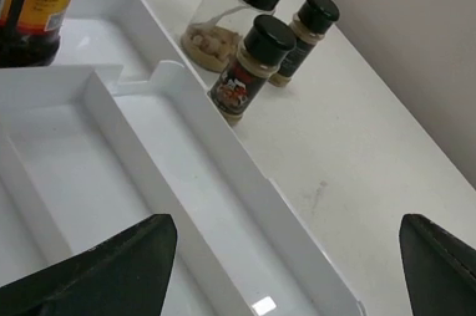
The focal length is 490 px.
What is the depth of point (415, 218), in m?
0.14
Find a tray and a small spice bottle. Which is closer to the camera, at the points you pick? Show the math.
Tray: at (62, 183), depth: about 31.9 cm
Small spice bottle: at (269, 40), depth: about 39.3 cm
Compare the depths: 31.9 < 39.3
Closer: tray
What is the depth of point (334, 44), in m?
0.72
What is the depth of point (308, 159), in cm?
50.2
